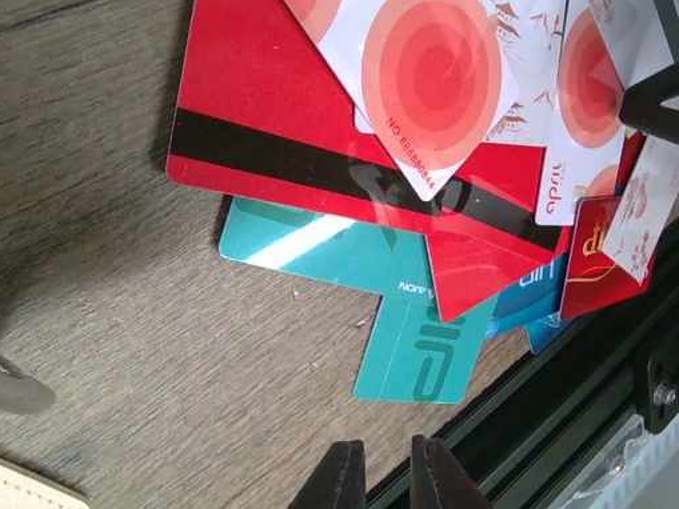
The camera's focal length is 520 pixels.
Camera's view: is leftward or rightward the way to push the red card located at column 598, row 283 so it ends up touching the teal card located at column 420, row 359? Leftward
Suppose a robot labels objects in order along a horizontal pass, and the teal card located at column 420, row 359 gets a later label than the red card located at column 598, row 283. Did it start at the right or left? Right
